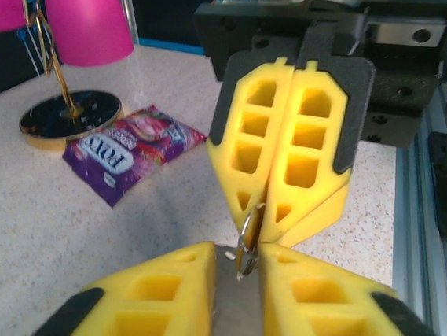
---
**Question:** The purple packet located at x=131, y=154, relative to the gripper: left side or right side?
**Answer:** left

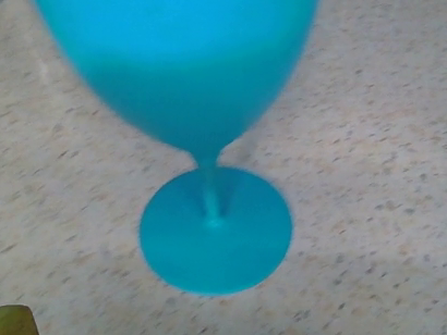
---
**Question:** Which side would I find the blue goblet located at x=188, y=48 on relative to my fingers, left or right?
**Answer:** left

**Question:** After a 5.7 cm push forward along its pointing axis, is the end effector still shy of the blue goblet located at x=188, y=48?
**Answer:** no

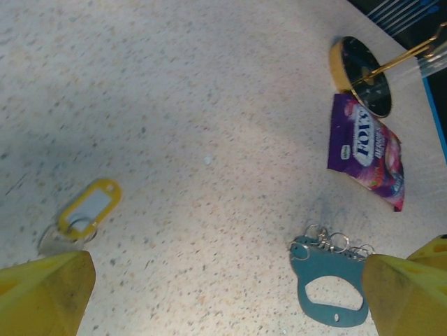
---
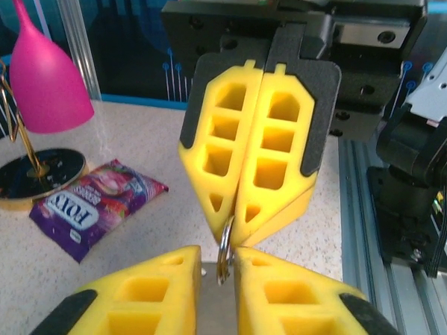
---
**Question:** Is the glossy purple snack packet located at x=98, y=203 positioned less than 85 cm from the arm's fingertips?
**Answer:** yes

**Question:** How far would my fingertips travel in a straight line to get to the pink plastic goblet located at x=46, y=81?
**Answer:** about 31.6 cm

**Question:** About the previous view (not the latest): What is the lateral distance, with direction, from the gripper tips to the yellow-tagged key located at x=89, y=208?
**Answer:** 9.6 cm left

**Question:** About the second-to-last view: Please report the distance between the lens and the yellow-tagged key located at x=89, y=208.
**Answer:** about 18.8 cm

